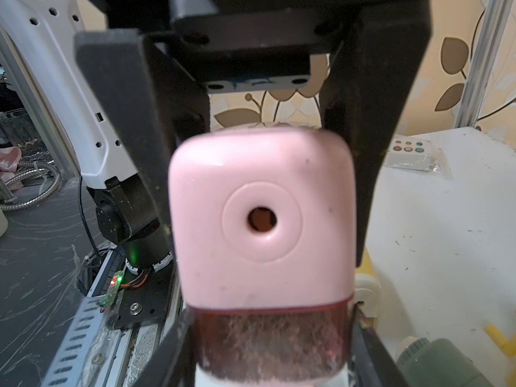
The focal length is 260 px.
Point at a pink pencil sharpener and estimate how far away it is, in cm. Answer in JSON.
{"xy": [263, 196], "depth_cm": 6.9}
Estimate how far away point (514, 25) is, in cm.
58.2
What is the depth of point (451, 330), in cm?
28.7
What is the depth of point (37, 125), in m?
0.570
